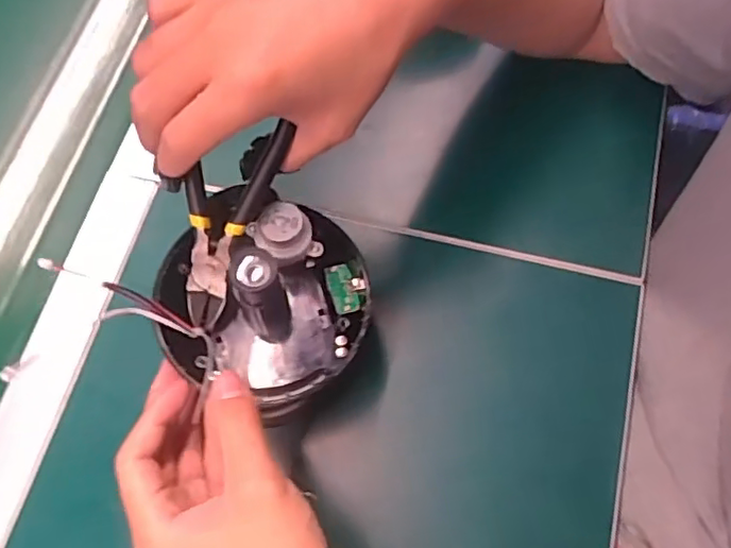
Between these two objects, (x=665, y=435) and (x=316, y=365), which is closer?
(x=316, y=365)

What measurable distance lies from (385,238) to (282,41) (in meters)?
0.195

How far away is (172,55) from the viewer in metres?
0.276

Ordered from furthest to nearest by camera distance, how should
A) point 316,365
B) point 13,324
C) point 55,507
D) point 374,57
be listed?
point 13,324
point 55,507
point 316,365
point 374,57

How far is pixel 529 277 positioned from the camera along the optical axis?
42.3cm

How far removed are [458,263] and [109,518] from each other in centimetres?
28.8

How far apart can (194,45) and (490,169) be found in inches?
10.11

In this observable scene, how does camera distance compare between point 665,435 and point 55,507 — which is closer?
point 55,507

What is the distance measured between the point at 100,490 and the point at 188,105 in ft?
0.914

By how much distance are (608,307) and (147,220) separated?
1.066 feet

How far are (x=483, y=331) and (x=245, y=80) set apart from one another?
0.798 ft

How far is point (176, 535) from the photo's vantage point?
0.930 ft

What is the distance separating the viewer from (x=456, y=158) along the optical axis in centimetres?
47.1

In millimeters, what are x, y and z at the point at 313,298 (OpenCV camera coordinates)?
(-29, 14, 356)

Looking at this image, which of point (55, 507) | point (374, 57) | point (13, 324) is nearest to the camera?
point (374, 57)

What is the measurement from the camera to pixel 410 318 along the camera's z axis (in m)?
0.434

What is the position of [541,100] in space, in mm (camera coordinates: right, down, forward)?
(130, -128, 466)

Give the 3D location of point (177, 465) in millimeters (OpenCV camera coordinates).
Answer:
(-99, 101, 333)

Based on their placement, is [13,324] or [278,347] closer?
[278,347]

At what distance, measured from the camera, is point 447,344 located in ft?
1.418

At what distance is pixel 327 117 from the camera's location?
294 millimetres

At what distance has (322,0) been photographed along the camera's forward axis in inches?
10.41

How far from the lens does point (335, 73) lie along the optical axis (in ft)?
0.904
